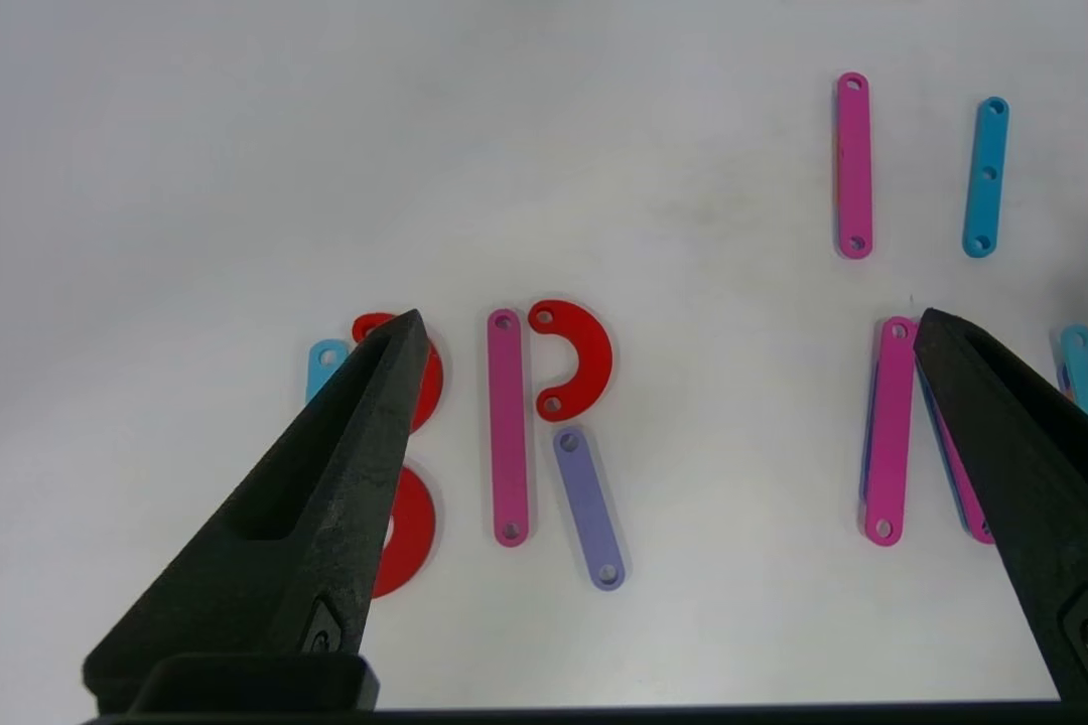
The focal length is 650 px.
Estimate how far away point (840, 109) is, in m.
0.424
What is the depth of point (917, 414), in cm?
37.6
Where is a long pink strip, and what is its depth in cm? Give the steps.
Position in the image: (506, 376)
Endpoints: (504, 309), (511, 546)
Span in the image = sqrt((511 - 504)^2 + (546 - 309)^2) = 237 px
Real span ≈ 12.9 cm
Distance from the camera = focal length * real span / span in the image = 650 * 12.9 / 237 = 35.4 cm
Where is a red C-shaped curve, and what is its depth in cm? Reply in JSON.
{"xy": [559, 318], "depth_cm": 37.2}
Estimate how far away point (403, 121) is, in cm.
40.3
